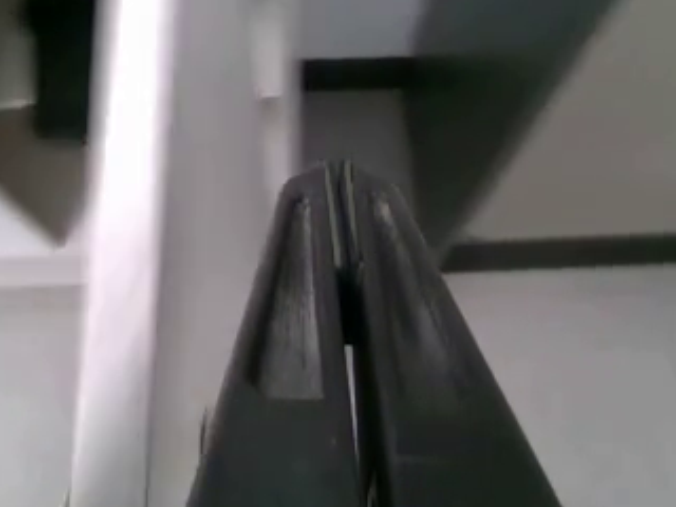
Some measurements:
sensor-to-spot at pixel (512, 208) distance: 74.1 cm
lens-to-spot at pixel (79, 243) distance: 84.9 cm
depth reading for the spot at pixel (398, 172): 104.1 cm
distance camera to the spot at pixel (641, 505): 95.6 cm
